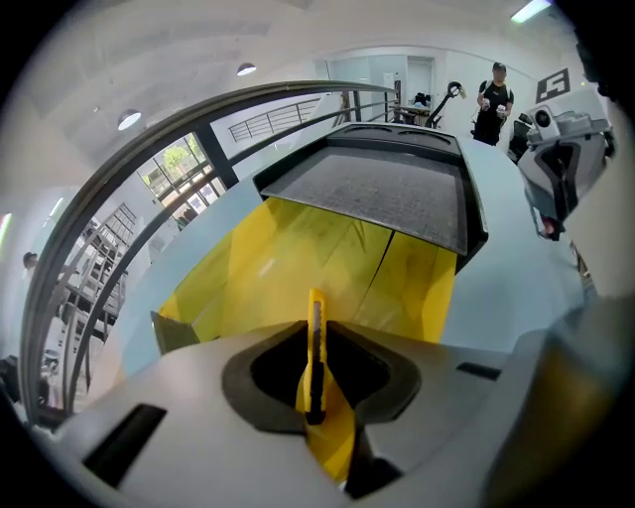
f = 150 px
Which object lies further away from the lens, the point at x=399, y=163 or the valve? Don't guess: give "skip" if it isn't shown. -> skip
Any grey grainy panel in view? Write 1 for yes and 0 for no. -> 1
